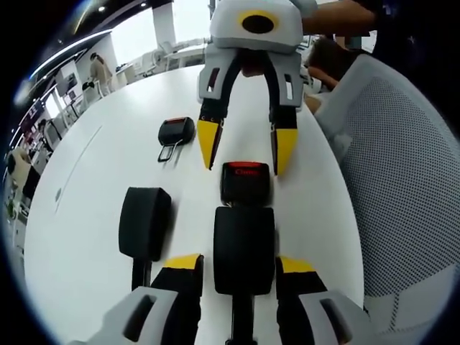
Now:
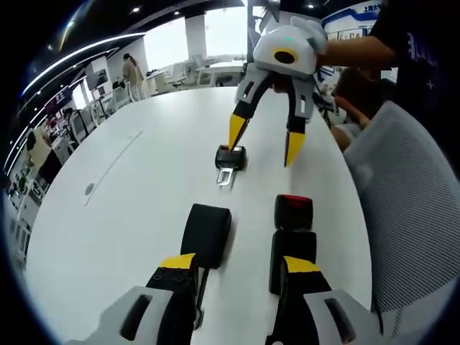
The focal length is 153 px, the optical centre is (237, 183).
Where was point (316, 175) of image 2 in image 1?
hidden
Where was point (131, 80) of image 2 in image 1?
[100, 79]
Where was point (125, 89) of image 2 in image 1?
[95, 88]
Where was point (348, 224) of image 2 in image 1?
[327, 194]
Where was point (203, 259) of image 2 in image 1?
[139, 250]
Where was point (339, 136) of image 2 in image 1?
[314, 105]
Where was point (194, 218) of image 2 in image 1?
[128, 205]
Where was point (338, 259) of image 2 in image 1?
[315, 241]
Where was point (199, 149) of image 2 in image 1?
[149, 129]
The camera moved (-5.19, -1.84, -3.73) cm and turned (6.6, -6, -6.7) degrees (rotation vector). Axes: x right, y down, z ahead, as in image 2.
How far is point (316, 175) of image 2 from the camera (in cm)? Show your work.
Match in image 1: hidden, so can't triangulate
Estimated depth: about 25.5 cm
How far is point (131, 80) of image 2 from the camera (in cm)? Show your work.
Match in image 1: (100, 79)
Lens distortion: too large to triangulate
Estimated depth: about 175.9 cm
